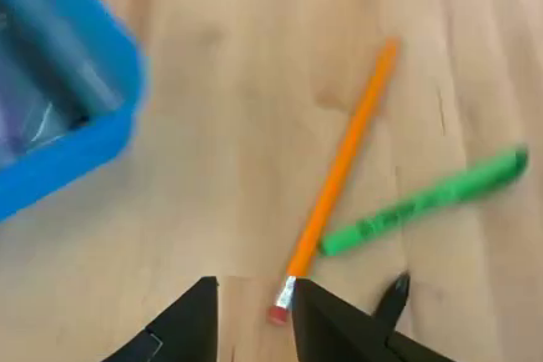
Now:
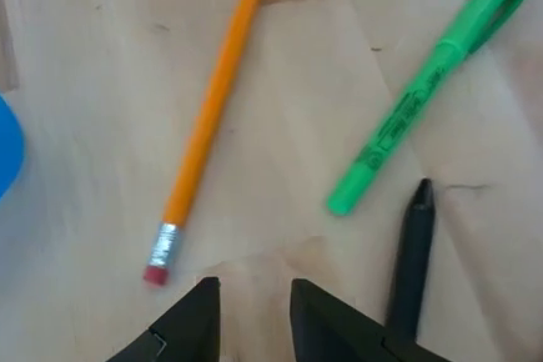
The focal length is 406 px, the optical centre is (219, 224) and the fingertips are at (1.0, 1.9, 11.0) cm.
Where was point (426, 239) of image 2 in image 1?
[395, 316]
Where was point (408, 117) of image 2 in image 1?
[401, 215]
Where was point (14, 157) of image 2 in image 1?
[116, 148]
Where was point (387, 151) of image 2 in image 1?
[378, 230]
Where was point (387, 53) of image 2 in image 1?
[403, 171]
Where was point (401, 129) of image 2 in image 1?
[393, 220]
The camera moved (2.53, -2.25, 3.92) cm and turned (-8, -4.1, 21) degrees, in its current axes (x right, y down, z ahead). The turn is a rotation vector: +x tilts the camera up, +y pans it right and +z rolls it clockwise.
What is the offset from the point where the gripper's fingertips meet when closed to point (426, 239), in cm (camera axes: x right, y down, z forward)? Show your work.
Match in image 1: (395, 316)
Lens distortion: small
Corrected for the turn = (395, 316) rotated by (8, 4.1, -21) degrees = (440, 186)
Disparity in y = 186 − 239 = -53 px
Pixels from centre = 186 − 224 = -38 px
Depth = (focal length × move down − pixels from centre × move ahead) / disparity = (406 × (-2.25) − (-38) × 3.92) / (-53) = (-913.5 − (-148.96)) / (-53) = -764.54 / (-53) = 14.4 cm
Right of the camera = (x − centre x) × depth / focal length = (426 − 219) × 14.4 / 406 = 7.3 cm
Down from the camera = (y − centre y) × depth / focal length = (239 − 224) × 14.4 / 406 = 0.5 cm
Offset = (right, down, depth) − fingertips = (7.3, 0.5, 14.4) − (1.0, 1.9, 11.0) = (6.3, -1.4, 3.4) cm
Between the fingers? no
